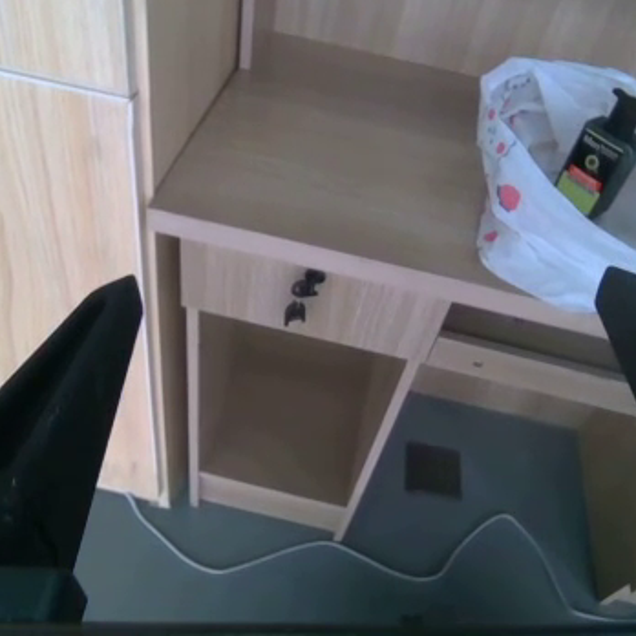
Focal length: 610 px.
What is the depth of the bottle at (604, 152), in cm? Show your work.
Actual span ≈ 5.7 cm
Opposite edges: (579, 137), (631, 168)
Span in pixels = √((631 - 579)² + (168 - 137)²) = 61 px
Depth = focal length · actual span / span in pixels = 610 · 5.7 / 61 = 57.0 cm
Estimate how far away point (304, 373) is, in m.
1.03
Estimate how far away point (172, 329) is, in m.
0.67
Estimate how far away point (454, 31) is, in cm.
75.0
